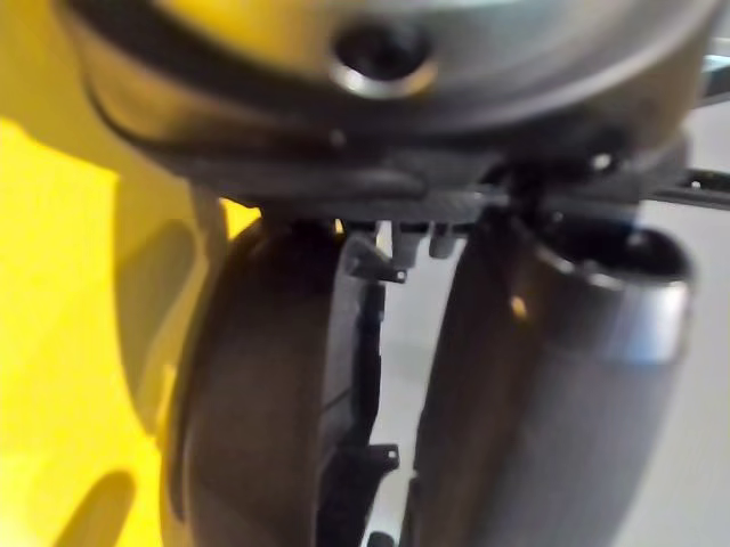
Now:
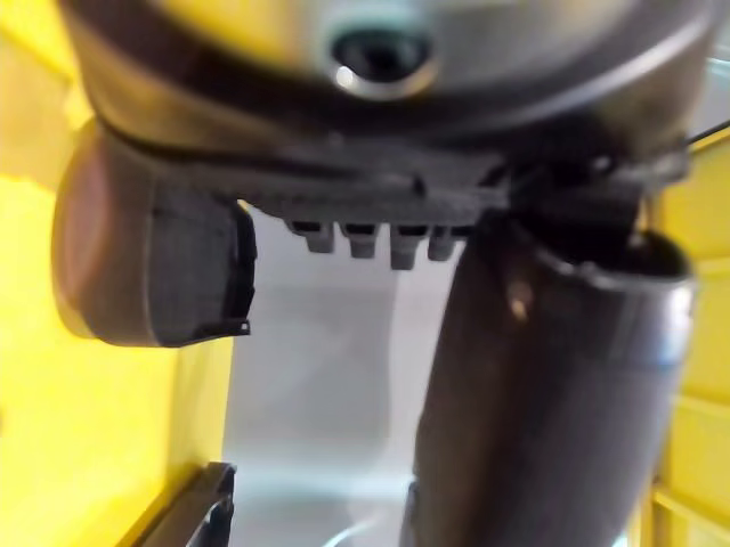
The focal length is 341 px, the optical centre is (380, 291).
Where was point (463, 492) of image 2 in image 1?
on the gripper
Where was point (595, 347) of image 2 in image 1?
on the gripper
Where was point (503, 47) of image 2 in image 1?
moved
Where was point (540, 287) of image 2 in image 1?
on the gripper
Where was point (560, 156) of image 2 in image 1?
on the gripper
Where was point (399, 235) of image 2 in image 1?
on the gripper
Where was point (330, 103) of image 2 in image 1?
moved
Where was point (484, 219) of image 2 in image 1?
on the gripper
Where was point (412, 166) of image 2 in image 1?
on the gripper
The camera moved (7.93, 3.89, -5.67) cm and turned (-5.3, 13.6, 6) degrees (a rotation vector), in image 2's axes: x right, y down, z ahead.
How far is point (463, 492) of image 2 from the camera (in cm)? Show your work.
Same point in image 1: it moves with the camera, so can't triangulate
Estimated depth ≈ 6.1 cm
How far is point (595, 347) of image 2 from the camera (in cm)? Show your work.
Same point in image 1: it moves with the camera, so can't triangulate
Estimated depth ≈ 4.4 cm
